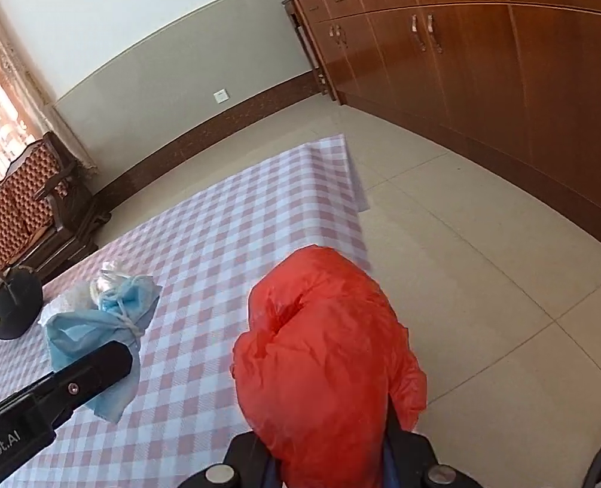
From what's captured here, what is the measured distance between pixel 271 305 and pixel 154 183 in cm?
272.7

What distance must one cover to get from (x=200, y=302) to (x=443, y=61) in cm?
105.2

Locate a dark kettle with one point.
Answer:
(9, 304)

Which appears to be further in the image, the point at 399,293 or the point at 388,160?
the point at 388,160

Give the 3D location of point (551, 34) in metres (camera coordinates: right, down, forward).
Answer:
(0.495, -0.470, 0.540)

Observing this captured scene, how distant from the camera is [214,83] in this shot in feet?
7.945

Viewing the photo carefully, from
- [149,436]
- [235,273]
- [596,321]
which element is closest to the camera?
[149,436]

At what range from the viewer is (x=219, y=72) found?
2.385 meters

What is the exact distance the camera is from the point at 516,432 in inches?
18.91

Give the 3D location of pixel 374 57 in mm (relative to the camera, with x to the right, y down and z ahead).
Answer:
(295, -811, 1411)

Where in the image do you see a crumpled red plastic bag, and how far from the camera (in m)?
(323,376), 0.087 m

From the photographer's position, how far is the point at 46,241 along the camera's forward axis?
186.0 centimetres

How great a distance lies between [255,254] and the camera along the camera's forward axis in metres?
0.336

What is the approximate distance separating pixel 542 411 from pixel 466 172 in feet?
2.718

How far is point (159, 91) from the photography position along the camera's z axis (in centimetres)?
232.7

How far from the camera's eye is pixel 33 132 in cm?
211.8

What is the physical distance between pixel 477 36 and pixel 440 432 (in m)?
0.938

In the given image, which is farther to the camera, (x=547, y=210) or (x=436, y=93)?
(x=436, y=93)

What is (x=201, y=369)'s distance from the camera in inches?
9.89
